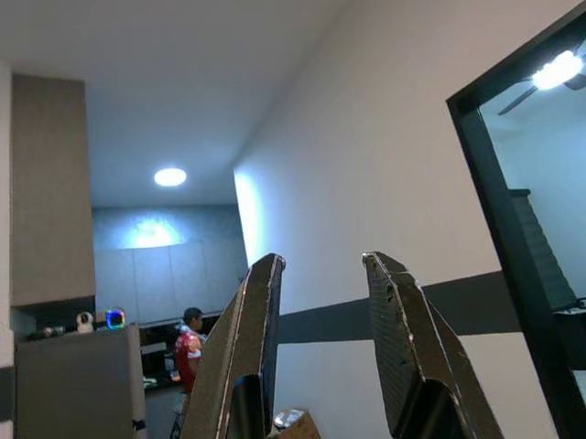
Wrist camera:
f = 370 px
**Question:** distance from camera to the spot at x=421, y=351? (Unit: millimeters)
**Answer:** 71 mm

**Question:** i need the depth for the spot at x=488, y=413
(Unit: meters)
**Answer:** 0.062 m

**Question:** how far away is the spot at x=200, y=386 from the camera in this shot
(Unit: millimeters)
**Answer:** 68 mm

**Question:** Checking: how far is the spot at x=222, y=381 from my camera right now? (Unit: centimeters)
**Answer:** 6.6 cm

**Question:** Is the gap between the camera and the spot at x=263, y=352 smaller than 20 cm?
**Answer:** yes

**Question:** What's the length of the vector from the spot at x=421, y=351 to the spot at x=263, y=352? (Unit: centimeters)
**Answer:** 3.0 cm

